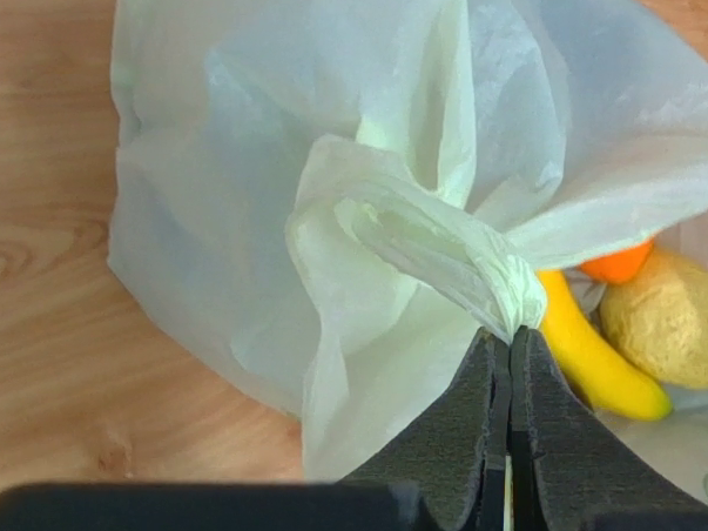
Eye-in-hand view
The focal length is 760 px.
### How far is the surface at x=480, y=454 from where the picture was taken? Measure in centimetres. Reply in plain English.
The camera is separated from the surface at x=480, y=454 by 8.7 centimetres.

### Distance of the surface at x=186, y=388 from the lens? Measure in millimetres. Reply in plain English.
From the lens, the surface at x=186, y=388 is about 355 millimetres away.

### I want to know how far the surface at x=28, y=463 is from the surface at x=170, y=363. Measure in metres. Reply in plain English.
The surface at x=170, y=363 lies at a distance from the surface at x=28, y=463 of about 0.063 metres.

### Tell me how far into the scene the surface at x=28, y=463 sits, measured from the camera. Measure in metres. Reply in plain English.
The surface at x=28, y=463 appears at a camera distance of 0.332 metres.

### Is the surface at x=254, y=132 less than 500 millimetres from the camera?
Yep

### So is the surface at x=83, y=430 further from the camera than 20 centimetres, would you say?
Yep

